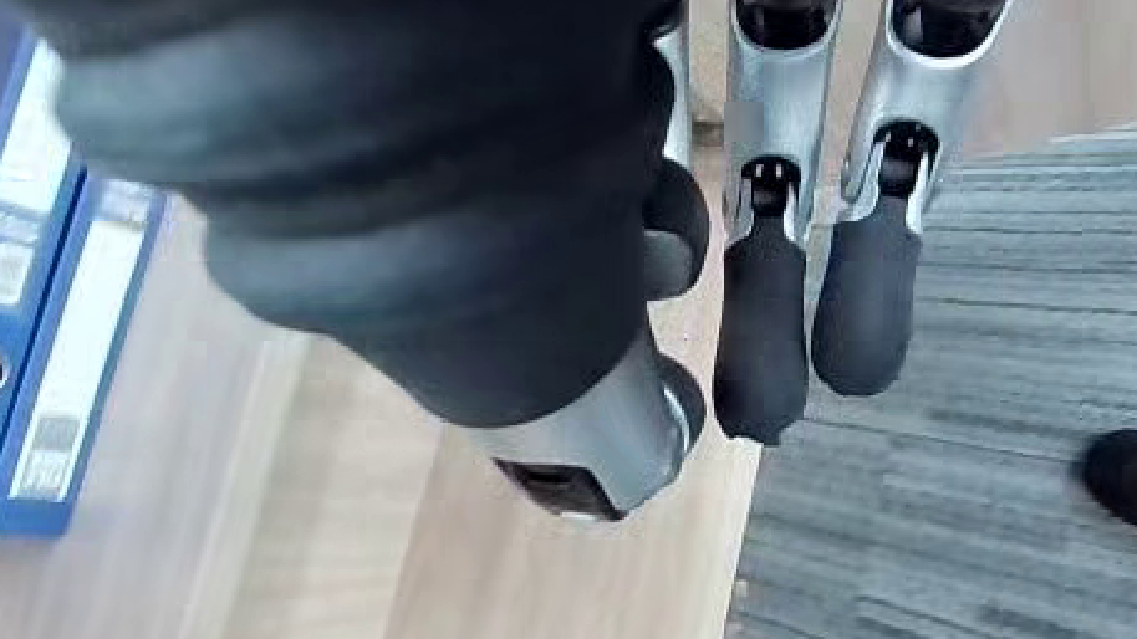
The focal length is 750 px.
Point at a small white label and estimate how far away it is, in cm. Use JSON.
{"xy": [78, 356], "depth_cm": 37.0}
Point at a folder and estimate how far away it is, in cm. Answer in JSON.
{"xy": [113, 232], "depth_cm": 38.0}
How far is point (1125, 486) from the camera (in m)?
0.549
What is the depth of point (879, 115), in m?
0.127
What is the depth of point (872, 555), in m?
0.650
